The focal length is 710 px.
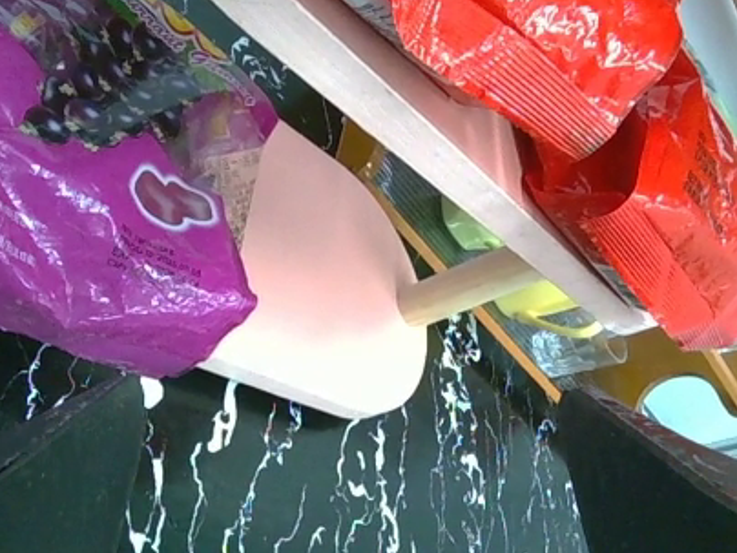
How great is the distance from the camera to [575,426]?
0.139 m

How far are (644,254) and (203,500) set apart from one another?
0.225 meters

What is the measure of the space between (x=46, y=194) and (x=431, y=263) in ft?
1.300

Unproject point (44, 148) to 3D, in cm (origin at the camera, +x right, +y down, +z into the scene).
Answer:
(-10.0, -3.9, 21.9)

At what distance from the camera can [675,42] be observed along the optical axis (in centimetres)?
19.0

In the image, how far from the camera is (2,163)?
20.8cm

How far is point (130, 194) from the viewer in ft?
0.777

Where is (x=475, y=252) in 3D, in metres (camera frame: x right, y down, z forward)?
(0.097, -0.021, 0.654)

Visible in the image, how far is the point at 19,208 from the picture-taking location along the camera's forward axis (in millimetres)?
209

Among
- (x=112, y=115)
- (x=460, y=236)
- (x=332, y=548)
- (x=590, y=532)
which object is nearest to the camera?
(x=590, y=532)

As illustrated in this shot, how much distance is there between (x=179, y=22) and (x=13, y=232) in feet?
0.401

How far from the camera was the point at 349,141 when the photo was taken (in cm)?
55.5

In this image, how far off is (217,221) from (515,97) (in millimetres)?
130

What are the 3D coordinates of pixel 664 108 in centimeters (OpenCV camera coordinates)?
(9.6, -5.4, 23.1)

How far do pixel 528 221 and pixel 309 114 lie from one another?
331mm

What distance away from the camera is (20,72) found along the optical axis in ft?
0.722

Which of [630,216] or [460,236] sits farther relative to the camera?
[460,236]

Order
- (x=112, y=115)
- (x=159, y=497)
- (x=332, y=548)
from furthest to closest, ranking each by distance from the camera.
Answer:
(x=332, y=548)
(x=159, y=497)
(x=112, y=115)

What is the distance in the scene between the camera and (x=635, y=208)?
0.218 m

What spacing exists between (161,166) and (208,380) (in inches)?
5.64

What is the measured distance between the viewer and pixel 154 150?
252mm

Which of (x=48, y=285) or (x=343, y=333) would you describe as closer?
(x=48, y=285)

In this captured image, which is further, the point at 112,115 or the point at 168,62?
the point at 168,62
